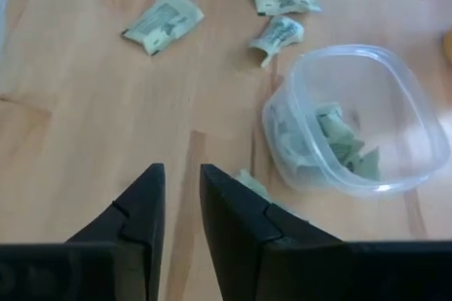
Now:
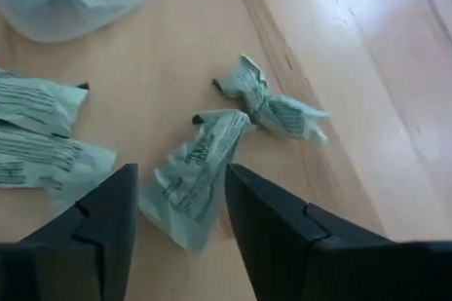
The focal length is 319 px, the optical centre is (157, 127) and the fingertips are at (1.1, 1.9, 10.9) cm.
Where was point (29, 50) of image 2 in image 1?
[280, 182]
